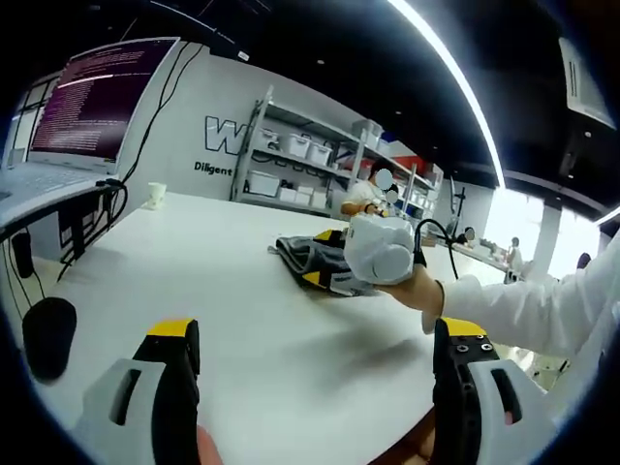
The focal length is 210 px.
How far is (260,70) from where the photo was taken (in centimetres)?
219.5

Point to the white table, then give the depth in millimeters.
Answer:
[194,281], 259 millimeters

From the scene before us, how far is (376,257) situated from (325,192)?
318.1 cm

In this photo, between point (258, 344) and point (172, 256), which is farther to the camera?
point (172, 256)

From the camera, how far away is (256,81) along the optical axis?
224.5 cm

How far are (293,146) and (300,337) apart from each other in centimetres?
230.6

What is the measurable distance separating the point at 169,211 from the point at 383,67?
292.1cm

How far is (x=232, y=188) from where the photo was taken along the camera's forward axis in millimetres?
2592

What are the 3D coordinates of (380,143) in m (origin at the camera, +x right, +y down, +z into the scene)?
(1.115, -1.502, 3.100)

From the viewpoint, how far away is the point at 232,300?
249mm

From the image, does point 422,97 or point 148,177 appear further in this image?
point 422,97

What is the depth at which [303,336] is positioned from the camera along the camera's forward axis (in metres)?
0.221

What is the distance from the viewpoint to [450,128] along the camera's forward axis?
2908 mm

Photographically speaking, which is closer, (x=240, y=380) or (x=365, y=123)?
(x=240, y=380)

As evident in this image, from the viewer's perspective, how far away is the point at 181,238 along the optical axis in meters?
0.391

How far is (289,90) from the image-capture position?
2.543 m

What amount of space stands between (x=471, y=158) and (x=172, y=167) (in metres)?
5.959

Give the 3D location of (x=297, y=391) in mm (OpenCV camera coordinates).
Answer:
(-14, 138, 139)
